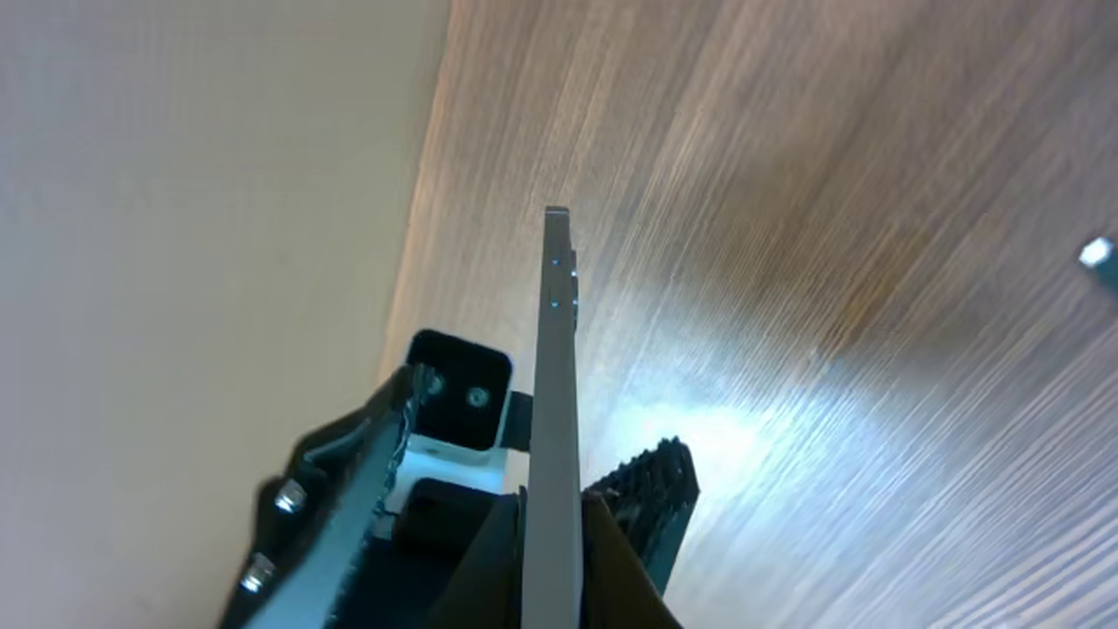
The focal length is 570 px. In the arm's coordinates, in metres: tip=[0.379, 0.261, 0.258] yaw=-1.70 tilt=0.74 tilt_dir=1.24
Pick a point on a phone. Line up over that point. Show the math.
Phone: at (556, 352)
Spot straight below the gripper: (910, 270)
Offset right in the picture ≈ -0.015 m
Offset up in the picture ≈ 0.021 m (measured parallel to the ground, though from here the point appears below the landing spot)
Picture right, in the arm's axes = (cos(yaw), sin(yaw)) = (cos(-1.70), sin(-1.70)) = (-0.129, -0.992)
Picture up, in the arm's axes = (-sin(yaw), cos(yaw)) = (0.992, -0.129)
Move = offset right * picture right + offset up * picture up = -0.015 * (-0.129, -0.992) + 0.021 * (0.992, -0.129) = (0.023, 0.012) m
New position = tip + move = (0.379, 0.261) + (0.023, 0.012) = (0.402, 0.273) m
Length of the move = sqrt(0.023^2 + 0.012^2) = 0.026 m
Lined up already (within 0.02 m)? 0.026 >= 0.02, so no
